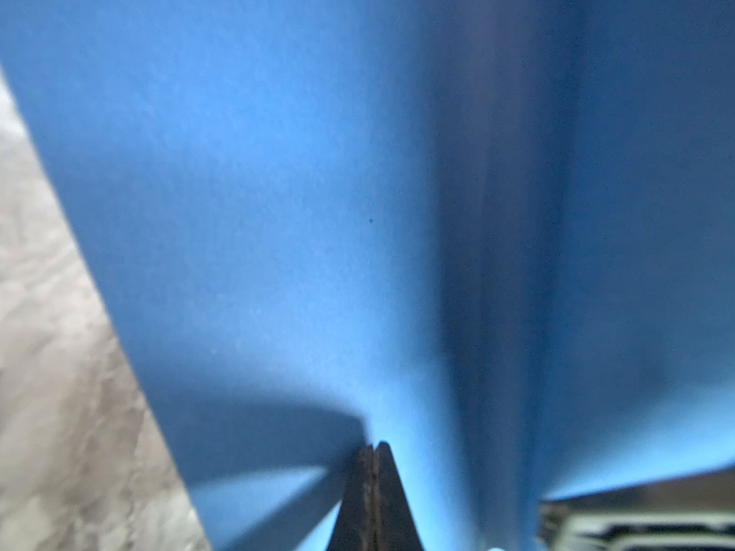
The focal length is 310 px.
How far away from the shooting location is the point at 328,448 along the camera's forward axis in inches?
3.26

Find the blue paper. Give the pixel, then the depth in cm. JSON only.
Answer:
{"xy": [274, 215], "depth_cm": 6.2}

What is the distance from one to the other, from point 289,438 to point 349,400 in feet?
0.058

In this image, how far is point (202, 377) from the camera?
0.062 meters

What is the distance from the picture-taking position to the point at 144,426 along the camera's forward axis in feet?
0.192

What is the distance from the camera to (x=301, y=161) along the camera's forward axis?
61 millimetres

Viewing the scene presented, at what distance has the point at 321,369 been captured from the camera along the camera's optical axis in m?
0.078

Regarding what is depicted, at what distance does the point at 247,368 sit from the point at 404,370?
0.158ft

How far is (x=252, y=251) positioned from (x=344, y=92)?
1.37 inches

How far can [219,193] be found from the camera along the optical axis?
2.22 inches

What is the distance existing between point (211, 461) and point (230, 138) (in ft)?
0.200

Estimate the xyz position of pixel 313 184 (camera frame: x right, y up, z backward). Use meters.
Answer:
(-0.011, 0.018, -0.064)

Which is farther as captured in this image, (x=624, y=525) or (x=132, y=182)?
(x=624, y=525)

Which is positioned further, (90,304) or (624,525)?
(624,525)

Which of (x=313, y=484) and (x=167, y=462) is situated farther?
(x=313, y=484)

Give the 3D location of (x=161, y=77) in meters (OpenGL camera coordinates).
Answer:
(-0.032, 0.029, -0.049)

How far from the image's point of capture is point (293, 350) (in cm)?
7.2

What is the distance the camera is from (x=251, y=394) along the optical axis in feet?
0.225
